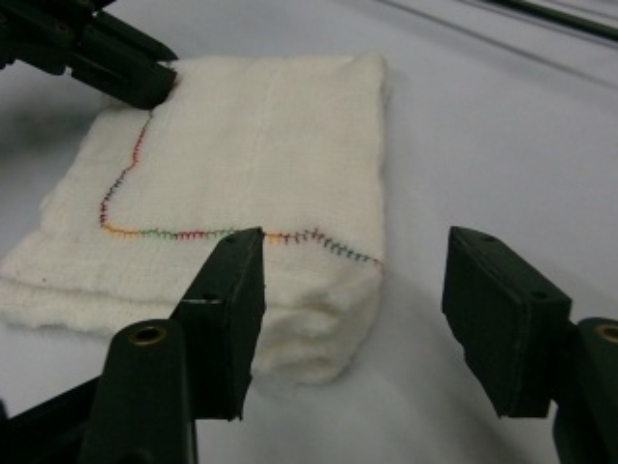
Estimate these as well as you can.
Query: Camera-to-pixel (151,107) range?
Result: roughly 19.3 cm
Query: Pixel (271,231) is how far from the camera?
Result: roughly 13.6 cm
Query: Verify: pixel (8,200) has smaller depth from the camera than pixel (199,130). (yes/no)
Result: no
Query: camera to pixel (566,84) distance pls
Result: roughly 16.6 cm
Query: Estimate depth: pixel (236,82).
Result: roughly 18.6 cm
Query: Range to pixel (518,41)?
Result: roughly 18.6 cm
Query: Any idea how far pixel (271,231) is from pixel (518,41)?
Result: roughly 14.6 cm
